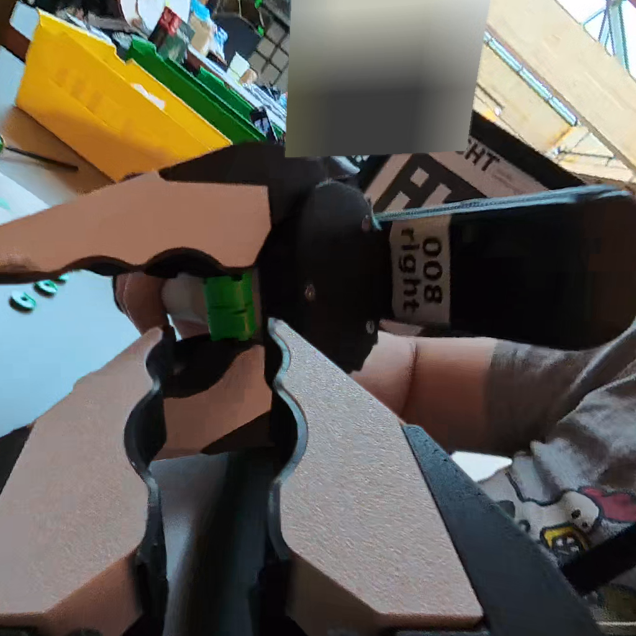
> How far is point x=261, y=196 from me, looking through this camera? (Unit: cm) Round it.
16 cm
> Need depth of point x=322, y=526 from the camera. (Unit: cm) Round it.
7 cm
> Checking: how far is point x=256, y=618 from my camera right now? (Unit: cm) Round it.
20 cm
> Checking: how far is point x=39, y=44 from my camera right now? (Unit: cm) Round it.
54 cm
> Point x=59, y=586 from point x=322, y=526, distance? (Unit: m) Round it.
0.04 m
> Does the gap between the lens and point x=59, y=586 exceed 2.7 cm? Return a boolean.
True
